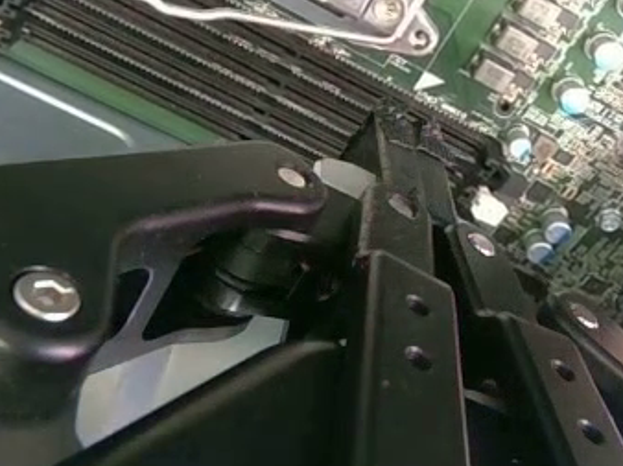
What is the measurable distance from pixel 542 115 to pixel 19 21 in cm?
14.7

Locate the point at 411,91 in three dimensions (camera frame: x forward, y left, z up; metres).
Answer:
(0.206, -0.029, 0.041)

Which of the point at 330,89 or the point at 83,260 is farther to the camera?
the point at 330,89

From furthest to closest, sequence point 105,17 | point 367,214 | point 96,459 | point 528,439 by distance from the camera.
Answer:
1. point 105,17
2. point 367,214
3. point 528,439
4. point 96,459

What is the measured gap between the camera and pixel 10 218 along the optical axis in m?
0.08

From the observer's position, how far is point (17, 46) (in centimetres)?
20.6

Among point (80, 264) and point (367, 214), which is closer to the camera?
point (80, 264)

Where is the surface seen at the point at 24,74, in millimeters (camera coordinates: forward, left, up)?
(210, 82, 45)

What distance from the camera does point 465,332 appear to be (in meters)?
0.11

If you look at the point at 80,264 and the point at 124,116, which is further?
the point at 124,116

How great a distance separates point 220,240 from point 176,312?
0.039 ft

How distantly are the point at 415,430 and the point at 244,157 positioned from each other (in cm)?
5.2

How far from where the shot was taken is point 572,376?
93 millimetres

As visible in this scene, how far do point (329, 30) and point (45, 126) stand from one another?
0.274 feet

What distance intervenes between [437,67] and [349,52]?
25 millimetres

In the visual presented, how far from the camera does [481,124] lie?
0.21m

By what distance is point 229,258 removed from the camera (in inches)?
4.20

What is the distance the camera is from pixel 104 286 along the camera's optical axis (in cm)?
7.5

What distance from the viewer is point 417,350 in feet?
0.28

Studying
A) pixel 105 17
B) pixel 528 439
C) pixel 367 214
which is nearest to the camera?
pixel 528 439

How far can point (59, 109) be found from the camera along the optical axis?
210 millimetres

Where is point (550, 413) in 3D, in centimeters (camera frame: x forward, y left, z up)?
(8.3, -2.7, -2.1)
